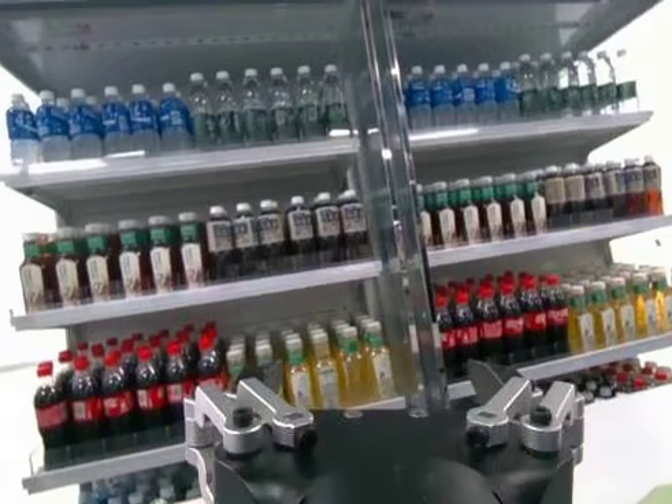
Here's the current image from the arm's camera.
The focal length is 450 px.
What is the depth value of point [22, 102]?
[A] 1.14 metres
[B] 0.40 metres
[C] 0.23 metres
[D] 0.67 metres
A
Please identify which of point [613, 62] and point [171, 174] is nearest the camera.
[A] point [171, 174]
[B] point [613, 62]
A
Say the depth of point [149, 77].
[A] 1.37 metres
[B] 2.01 metres
[C] 2.95 metres
A
Please determine whether point [28, 423] is closer to the camera than point [401, 356].
[A] Yes
[B] No
B
How far is point [185, 49] away from point [28, 423]?
[A] 0.31 metres
[B] 0.63 metres
[C] 1.30 metres
[D] 0.15 metres
C
Can you estimate how far point [22, 102] is from point [149, 77]?
[A] 0.35 metres
[B] 0.17 metres
[C] 0.75 metres
A
I'd like the distance from the camera to point [185, 49].
[A] 1.27 metres
[B] 0.62 metres
[C] 0.30 metres
A
